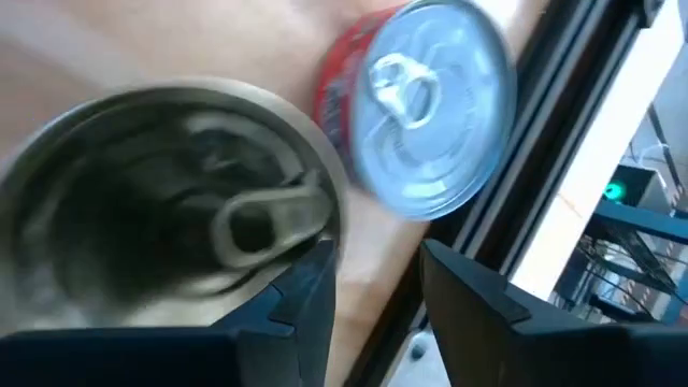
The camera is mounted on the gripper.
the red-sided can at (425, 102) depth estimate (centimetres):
13
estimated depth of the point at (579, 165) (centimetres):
26
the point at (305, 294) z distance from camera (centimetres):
7
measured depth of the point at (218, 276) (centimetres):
13
